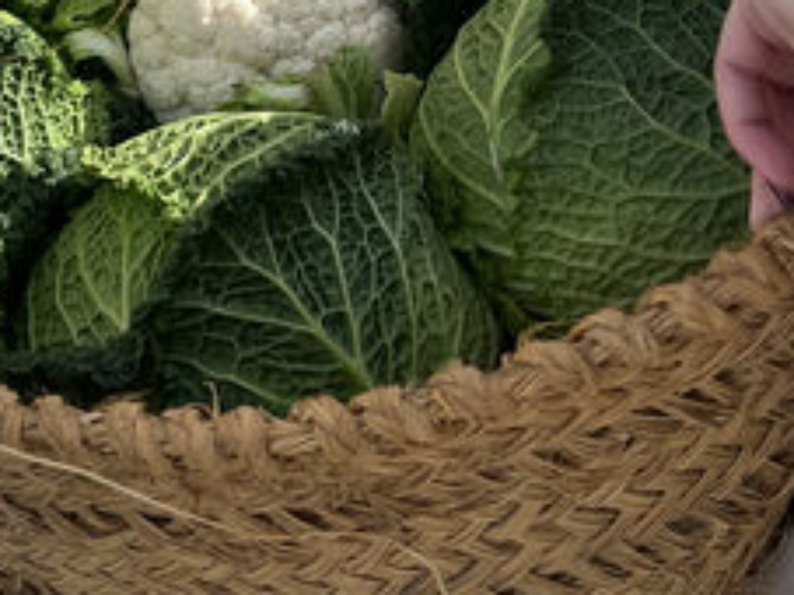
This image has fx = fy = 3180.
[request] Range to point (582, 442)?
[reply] 103.8 cm
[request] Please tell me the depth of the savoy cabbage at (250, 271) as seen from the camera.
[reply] 117.1 cm
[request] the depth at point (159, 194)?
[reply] 119.0 cm
